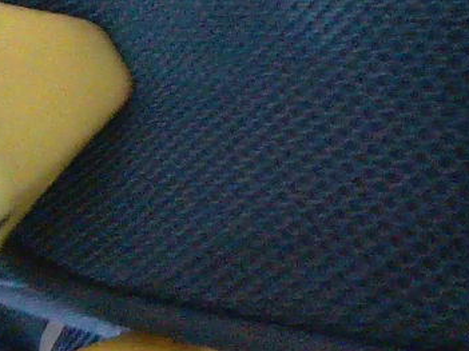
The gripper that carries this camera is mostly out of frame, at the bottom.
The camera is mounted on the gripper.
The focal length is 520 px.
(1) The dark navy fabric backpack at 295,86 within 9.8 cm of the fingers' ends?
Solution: Yes.
